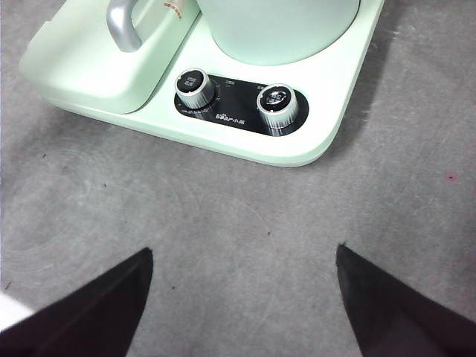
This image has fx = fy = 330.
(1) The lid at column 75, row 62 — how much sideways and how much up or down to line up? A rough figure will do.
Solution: Left: 17 cm and up: 6 cm
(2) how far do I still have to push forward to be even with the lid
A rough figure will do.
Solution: 26 cm
